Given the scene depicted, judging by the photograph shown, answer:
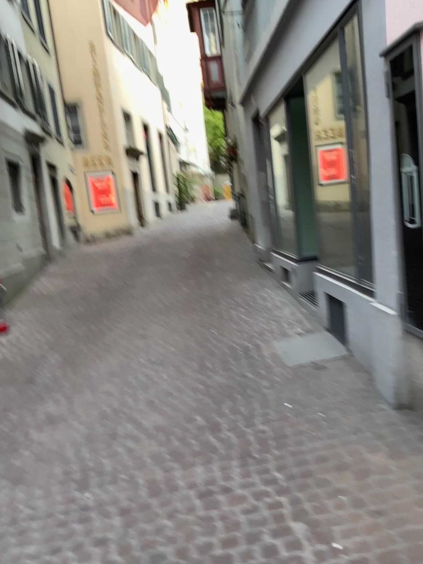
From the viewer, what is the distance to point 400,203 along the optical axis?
2.90 meters

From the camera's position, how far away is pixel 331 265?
495 cm

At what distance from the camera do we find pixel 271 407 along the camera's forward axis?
139 inches

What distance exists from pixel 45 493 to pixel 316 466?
1.55m

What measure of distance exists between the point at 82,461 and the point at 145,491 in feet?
2.12

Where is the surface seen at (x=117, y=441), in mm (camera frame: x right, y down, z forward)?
(-618, 1054, 3455)

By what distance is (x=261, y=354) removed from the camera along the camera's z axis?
457 cm

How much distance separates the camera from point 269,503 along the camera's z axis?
2504mm

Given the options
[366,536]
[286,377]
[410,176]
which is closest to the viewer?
[366,536]

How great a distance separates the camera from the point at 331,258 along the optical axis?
4949 mm

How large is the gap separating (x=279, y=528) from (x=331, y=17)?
133 inches

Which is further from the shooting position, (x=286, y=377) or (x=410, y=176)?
(x=286, y=377)

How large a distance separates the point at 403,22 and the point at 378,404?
84.5 inches

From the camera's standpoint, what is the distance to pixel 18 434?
387 centimetres

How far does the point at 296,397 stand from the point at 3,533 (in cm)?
197

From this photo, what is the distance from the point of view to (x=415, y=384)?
3022 mm

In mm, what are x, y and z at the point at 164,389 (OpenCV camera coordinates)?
(-369, 853, 4167)

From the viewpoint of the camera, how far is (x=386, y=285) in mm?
3135

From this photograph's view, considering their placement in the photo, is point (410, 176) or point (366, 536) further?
point (410, 176)

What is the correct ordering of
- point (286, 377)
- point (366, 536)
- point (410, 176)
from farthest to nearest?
point (286, 377)
point (410, 176)
point (366, 536)

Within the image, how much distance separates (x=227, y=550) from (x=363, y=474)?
794 millimetres

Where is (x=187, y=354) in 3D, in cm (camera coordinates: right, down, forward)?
(-22, 68, 489)
